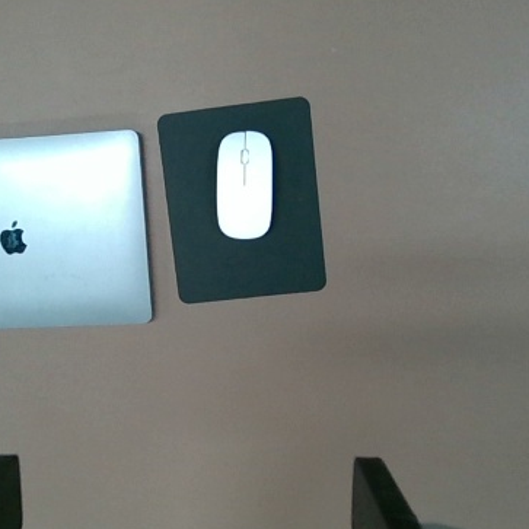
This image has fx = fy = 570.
<question>Which would be less likely to stick out past the edges of a small coaster if placed on it, the laptop or the white mouse? Answer in JSON.</question>
<answer>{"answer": "the white mouse"}</answer>
<question>If only a small patch of counter is free, is the white mouse the better one to put there rather than the laptop? Answer in JSON.</question>
<answer>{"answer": "yes"}</answer>
<question>In this photo, which edge of the white mouse faces toward the laptop: right or left? Answer in JSON.</question>
<answer>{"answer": "left"}</answer>
<question>Looking at this photo directly, which side of the picture is the laptop on, left or right? Answer in JSON.</question>
<answer>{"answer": "left"}</answer>
